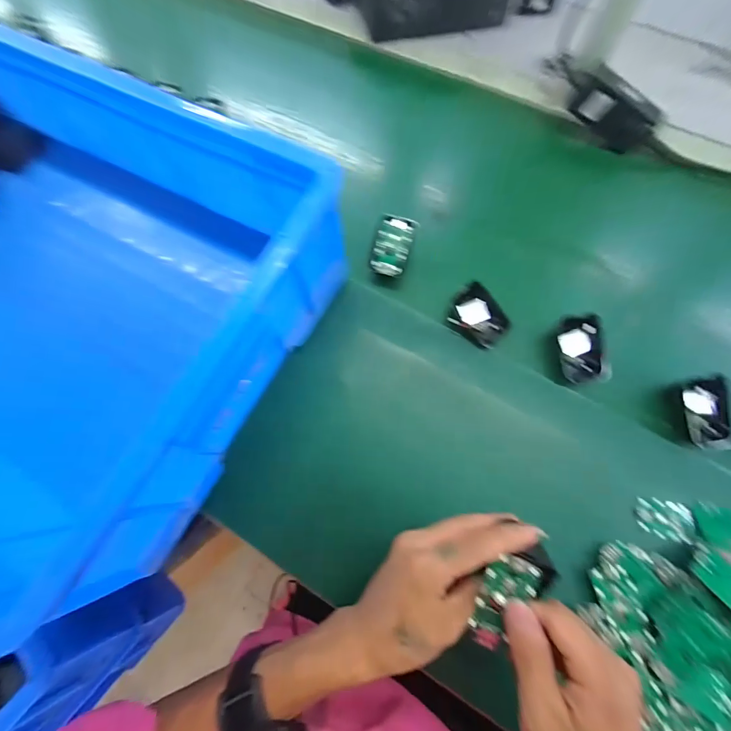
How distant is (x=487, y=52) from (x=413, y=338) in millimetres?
540

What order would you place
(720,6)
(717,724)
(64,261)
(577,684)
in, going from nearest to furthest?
(577,684)
(717,724)
(64,261)
(720,6)

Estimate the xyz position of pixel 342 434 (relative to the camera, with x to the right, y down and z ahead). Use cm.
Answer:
(-2.8, 8.5, 43.8)

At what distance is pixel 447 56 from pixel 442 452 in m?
0.666

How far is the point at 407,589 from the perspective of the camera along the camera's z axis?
243mm

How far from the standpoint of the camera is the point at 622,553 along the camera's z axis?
31.6cm

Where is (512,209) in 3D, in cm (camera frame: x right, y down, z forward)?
(36.1, -38.5, 86.4)

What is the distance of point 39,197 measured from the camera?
1.524 ft

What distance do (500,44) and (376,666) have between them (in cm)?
84.7

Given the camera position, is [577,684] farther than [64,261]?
No

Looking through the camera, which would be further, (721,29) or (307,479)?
(721,29)

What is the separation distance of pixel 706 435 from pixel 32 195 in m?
0.836

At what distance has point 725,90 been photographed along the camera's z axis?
620 mm

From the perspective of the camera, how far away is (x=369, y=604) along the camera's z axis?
10.48 inches

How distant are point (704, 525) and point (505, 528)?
0.224 m

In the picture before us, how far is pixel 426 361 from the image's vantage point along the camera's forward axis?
429mm

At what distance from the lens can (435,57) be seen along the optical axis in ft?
1.986

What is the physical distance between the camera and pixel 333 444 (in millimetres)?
434

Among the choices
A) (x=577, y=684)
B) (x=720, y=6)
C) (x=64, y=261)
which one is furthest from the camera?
(x=720, y=6)

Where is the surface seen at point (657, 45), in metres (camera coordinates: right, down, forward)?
(0.566, -0.619, 0.681)

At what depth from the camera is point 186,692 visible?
0.268 meters

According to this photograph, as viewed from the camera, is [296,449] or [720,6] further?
[720,6]

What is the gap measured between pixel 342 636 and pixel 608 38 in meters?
0.720
